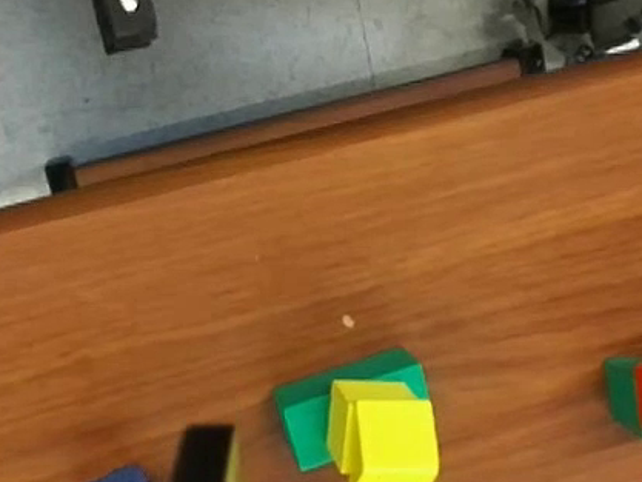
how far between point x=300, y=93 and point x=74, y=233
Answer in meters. 0.822 meters.
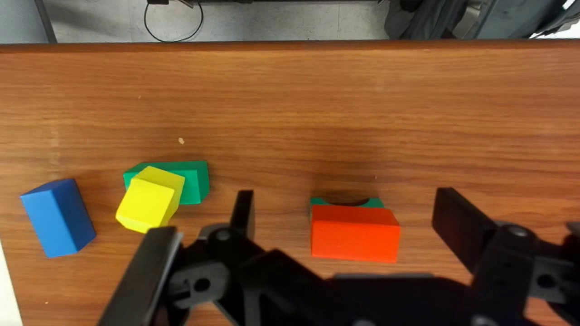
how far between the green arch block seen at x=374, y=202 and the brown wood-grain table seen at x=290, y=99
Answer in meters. 0.113 meters.
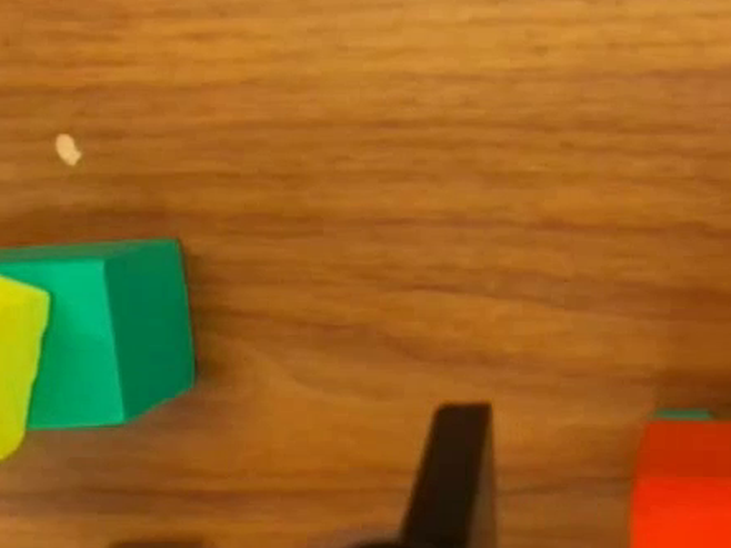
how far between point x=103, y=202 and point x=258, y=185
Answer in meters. 0.031 meters.
